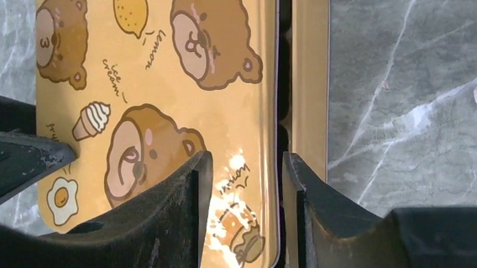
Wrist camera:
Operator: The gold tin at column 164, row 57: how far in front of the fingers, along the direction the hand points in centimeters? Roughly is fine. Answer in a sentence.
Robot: The approach depth from the fingertips to the gold tin is about 7 cm.
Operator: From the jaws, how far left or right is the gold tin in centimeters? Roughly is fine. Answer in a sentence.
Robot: The sideways correction needed to align the end effector with the gold tin is 5 cm left.
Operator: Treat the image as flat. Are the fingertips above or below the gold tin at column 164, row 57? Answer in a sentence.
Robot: In the image, the fingertips are below the gold tin at column 164, row 57.
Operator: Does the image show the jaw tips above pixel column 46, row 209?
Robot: Yes.
